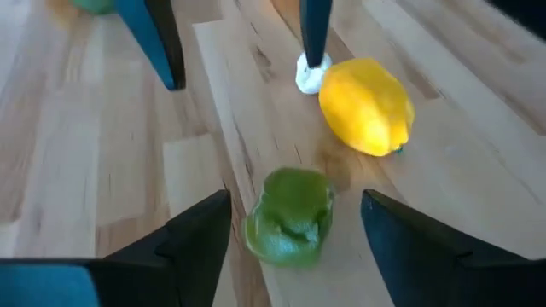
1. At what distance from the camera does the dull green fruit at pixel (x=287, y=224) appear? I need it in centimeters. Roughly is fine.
12 cm
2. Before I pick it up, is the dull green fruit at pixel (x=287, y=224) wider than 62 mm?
no
